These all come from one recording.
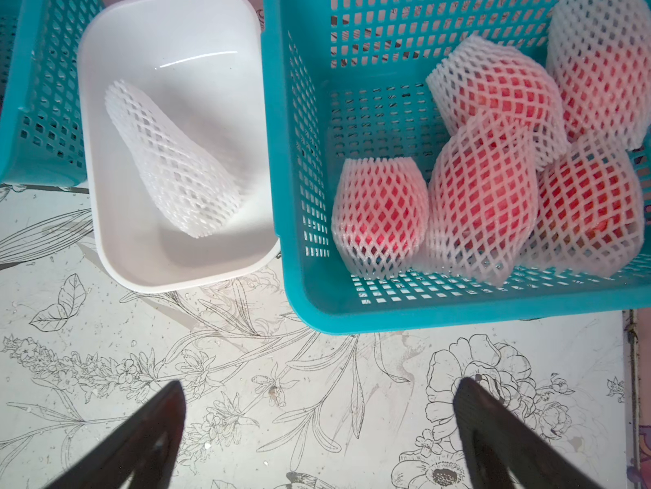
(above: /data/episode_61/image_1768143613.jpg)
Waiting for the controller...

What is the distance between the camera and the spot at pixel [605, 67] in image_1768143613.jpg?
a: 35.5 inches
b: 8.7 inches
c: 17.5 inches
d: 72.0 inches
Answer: b
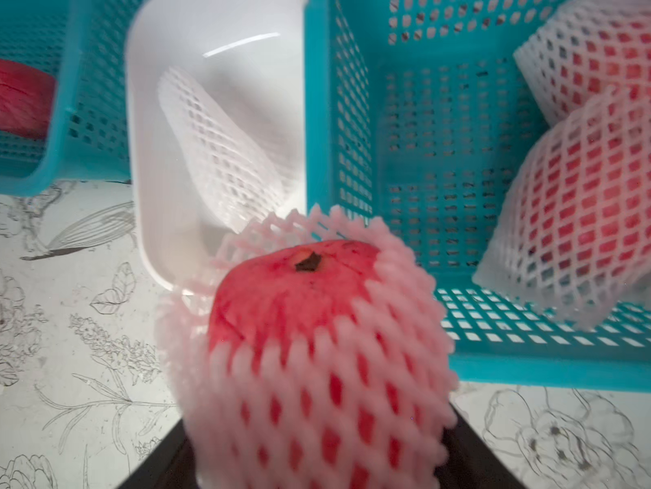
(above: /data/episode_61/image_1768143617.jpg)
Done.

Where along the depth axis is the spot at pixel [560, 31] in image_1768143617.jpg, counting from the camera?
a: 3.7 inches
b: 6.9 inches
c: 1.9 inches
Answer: b
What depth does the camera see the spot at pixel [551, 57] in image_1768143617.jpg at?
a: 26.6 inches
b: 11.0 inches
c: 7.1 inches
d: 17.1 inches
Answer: c
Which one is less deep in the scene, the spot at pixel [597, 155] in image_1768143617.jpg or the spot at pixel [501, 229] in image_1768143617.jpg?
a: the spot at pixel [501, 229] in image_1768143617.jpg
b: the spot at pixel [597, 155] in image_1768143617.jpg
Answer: b
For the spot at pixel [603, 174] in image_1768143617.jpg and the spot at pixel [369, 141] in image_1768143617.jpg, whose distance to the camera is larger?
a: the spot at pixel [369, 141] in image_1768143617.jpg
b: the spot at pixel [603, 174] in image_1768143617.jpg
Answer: a
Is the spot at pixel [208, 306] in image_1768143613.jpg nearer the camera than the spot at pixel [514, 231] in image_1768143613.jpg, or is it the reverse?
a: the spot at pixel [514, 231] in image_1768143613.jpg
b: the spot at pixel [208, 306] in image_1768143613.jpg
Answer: a
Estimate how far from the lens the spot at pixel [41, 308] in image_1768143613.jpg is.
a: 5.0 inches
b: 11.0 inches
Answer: b
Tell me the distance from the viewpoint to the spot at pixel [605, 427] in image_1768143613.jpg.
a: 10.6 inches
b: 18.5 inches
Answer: a
